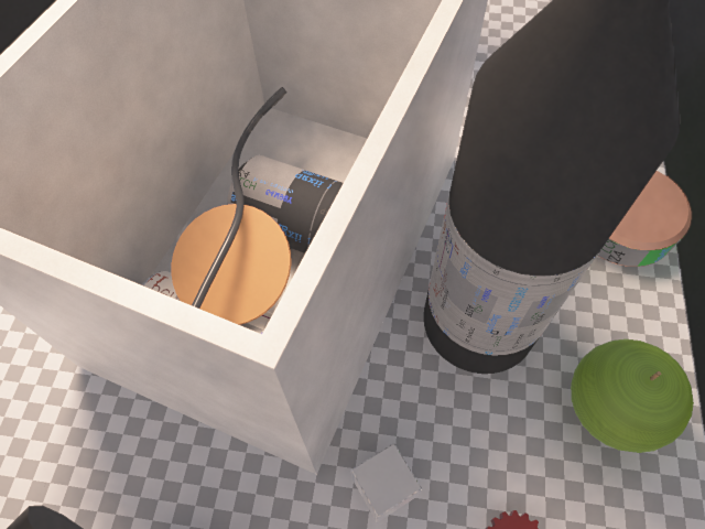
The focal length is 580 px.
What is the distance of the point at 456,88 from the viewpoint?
39.3cm

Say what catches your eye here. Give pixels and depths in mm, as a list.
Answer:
- coaster (242, 268): 395 mm
- block (386, 482): 365 mm

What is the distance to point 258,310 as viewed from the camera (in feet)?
1.271

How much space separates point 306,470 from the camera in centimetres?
40.0

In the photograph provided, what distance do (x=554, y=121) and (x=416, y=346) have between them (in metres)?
0.253

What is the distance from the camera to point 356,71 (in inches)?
18.76

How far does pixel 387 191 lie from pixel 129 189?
0.693 feet

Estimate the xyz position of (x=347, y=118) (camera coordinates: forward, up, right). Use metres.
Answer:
(0.530, 0.134, -0.005)

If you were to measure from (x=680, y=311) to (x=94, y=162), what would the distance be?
17.36 inches

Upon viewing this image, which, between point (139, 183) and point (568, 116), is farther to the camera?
point (139, 183)

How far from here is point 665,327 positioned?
448 millimetres

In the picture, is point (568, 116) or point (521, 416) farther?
point (521, 416)

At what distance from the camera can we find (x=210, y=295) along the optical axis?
39.5cm

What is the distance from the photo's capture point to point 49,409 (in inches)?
16.70

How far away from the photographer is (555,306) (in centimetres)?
34.4

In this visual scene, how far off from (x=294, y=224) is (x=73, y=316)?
0.189m

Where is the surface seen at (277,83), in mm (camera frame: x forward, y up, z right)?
(529, 166, -69)

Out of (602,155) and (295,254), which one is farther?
(295,254)
